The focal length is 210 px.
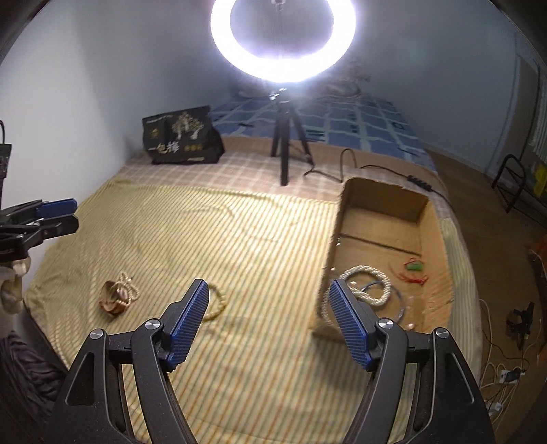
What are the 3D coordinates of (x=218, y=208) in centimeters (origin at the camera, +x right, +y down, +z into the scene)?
(-9.4, -3.4, 38.9)

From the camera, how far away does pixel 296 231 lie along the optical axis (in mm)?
344

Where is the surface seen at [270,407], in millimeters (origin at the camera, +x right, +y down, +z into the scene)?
(2, 204, 172)

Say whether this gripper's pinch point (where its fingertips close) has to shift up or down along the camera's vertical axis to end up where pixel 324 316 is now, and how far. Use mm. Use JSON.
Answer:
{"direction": "down", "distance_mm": 74}

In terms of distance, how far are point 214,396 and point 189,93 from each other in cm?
103.3

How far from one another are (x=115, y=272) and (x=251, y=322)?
0.266 m

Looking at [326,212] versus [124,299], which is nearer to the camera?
[124,299]

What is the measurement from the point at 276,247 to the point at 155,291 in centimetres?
20.2

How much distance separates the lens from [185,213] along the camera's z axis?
1.280 ft

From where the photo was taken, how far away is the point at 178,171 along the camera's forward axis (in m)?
0.505

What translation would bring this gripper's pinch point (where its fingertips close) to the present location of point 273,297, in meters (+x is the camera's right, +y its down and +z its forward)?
(0.005, 0.058, 0.141)

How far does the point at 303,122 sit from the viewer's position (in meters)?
0.735

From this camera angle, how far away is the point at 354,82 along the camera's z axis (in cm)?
81.4

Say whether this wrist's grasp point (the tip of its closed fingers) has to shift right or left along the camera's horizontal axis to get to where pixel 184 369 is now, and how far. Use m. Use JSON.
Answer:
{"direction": "left", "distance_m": 0.107}

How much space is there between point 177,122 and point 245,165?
0.219m

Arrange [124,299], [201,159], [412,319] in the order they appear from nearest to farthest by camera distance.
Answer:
[412,319] < [124,299] < [201,159]

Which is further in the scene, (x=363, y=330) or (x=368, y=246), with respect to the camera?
(x=368, y=246)

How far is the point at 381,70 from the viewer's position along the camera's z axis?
1.015 m

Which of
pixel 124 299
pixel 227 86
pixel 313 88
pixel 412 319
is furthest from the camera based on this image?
pixel 227 86

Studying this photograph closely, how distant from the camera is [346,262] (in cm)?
29.3

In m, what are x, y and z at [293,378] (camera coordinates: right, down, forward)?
(0.028, 0.176, 0.196)

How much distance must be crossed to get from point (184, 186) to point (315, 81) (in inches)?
35.86

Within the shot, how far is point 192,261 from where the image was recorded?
0.315 m

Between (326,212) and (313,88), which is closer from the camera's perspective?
(326,212)

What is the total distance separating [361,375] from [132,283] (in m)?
0.363

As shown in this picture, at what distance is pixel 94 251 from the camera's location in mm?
333

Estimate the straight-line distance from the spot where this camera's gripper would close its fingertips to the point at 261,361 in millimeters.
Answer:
150
